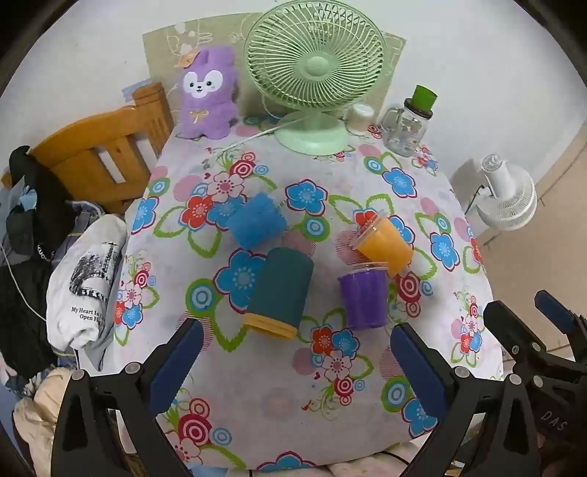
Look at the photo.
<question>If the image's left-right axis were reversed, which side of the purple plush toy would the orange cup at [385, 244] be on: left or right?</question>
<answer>left</answer>
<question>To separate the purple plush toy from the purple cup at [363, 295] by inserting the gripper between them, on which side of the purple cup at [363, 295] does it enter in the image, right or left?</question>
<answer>left</answer>
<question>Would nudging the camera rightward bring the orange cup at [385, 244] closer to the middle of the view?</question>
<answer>yes</answer>
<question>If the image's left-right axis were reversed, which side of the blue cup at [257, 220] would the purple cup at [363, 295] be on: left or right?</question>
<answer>left</answer>
